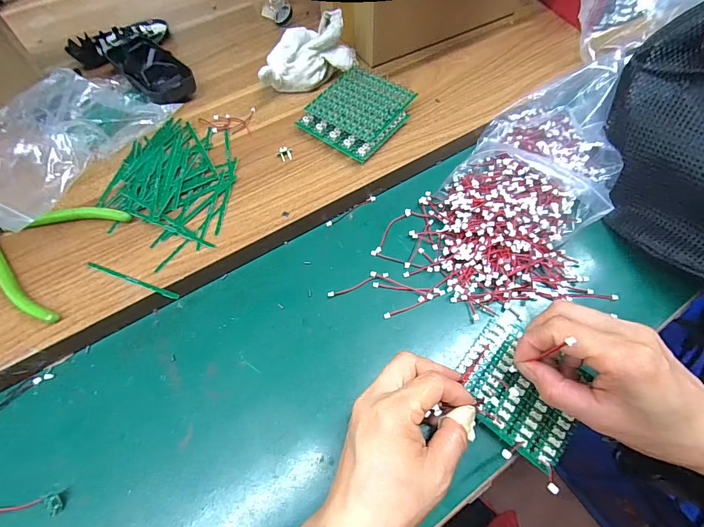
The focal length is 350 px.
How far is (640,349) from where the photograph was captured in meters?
0.191

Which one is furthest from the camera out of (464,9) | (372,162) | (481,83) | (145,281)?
(464,9)

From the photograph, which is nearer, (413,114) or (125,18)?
(413,114)

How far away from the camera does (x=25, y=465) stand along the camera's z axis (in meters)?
0.259

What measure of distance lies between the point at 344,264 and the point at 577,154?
0.247 metres

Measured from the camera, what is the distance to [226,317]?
307mm

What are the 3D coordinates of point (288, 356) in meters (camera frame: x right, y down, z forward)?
(-0.052, 0.077, 0.292)

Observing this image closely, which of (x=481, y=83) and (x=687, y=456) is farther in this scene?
(x=481, y=83)

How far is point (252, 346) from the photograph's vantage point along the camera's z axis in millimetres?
297

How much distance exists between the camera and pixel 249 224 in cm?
32.0

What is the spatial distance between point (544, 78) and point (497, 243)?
23.7cm

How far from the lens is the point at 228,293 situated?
0.318 m

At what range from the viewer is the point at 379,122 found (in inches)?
13.75

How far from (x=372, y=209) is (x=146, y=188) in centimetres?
21.3

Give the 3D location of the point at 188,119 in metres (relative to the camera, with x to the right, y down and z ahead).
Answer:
(-0.174, -0.153, 0.383)

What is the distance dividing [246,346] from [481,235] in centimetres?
22.5

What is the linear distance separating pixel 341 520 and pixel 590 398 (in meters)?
0.164

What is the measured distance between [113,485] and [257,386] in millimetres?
118

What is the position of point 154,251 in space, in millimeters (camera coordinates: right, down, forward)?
(-170, -10, 308)

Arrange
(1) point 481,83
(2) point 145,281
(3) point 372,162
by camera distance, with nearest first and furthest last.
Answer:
1. (2) point 145,281
2. (3) point 372,162
3. (1) point 481,83

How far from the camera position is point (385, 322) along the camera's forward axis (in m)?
0.301

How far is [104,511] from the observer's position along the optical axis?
24.6cm

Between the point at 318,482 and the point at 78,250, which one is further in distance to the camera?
the point at 78,250
